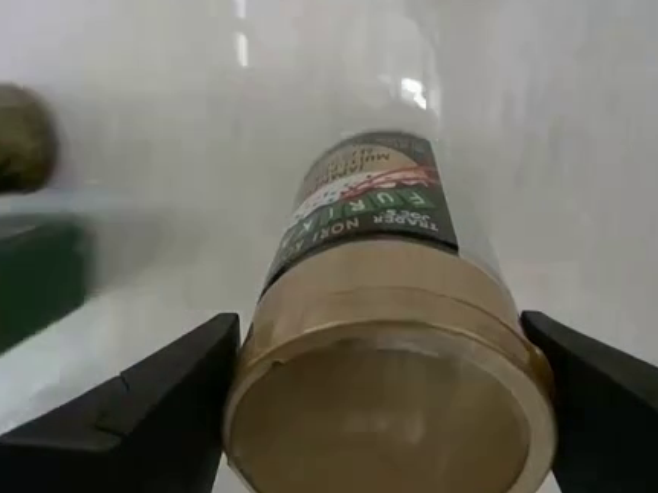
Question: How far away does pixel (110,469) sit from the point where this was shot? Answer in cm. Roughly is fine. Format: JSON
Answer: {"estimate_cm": 6}

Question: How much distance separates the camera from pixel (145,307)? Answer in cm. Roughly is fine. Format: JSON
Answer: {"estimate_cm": 23}

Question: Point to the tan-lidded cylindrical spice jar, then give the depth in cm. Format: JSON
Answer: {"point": [377, 368], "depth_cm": 8}

